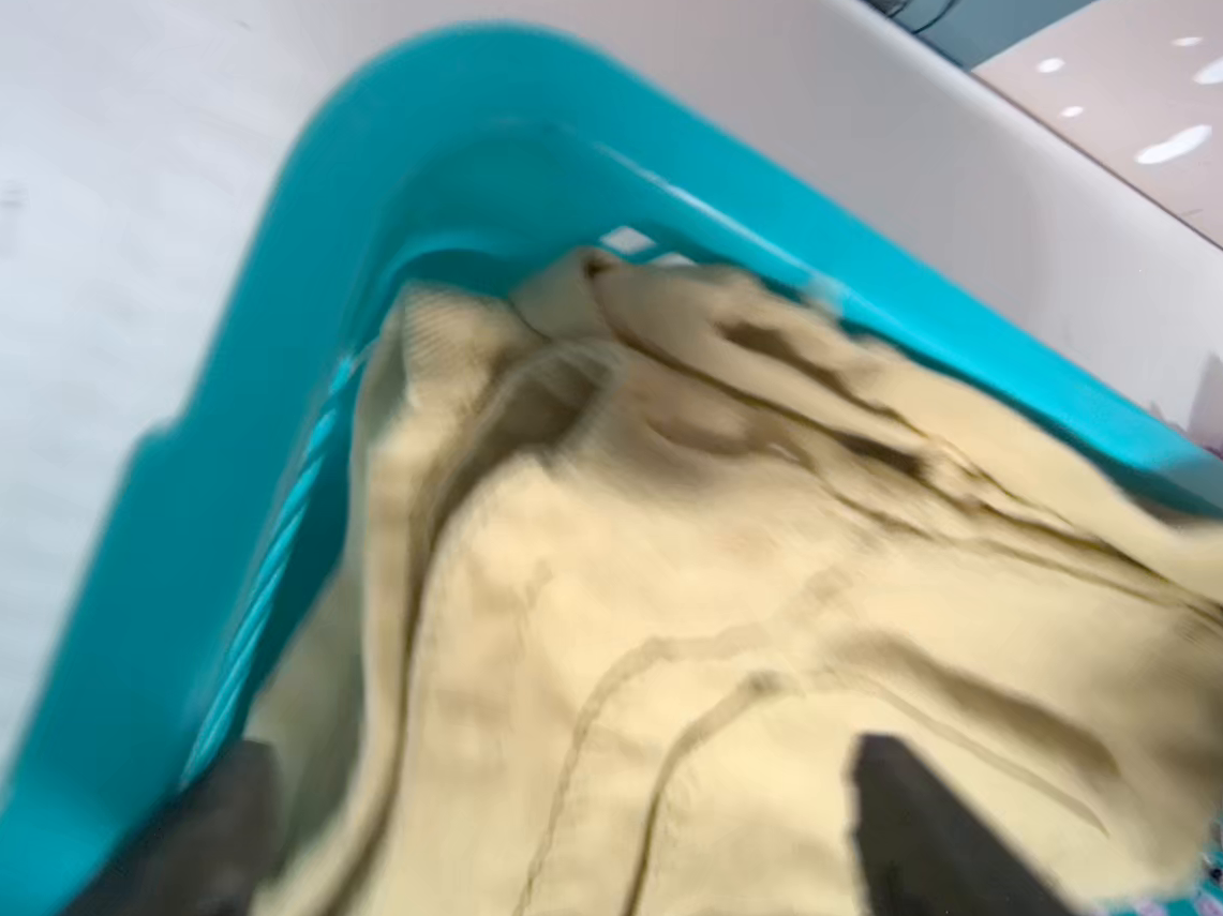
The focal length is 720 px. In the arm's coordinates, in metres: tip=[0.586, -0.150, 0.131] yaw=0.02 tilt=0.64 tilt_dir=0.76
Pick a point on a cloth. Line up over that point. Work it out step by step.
Cloth: pixel (873, 561)
Going straight down, the gripper lands at: (455, 636)
Error right in the image ≈ 0.087 m
Error up in the image ≈ 0.005 m
Image right, in the arm's axes = (cos(yaw), sin(yaw)) = (cos(0.02), sin(0.02)) = (1.000, 0.020)
Image up, in the arm's axes = (-sin(yaw), cos(yaw)) = (-0.020, 1.000)
Move = error right × image right + error up × image up = 0.087 × (1.000, 0.020) + 0.005 × (-0.020, 1.000) = (0.087, 0.007) m
New position = tip + move = (0.586, -0.150) + (0.087, 0.007) = (0.673, -0.143) m
Distance to move = √(0.087² + 0.007²) = 0.087 m
Lined up before the move (within 0.02 m)? 0.087 ≥ 0.02, so no
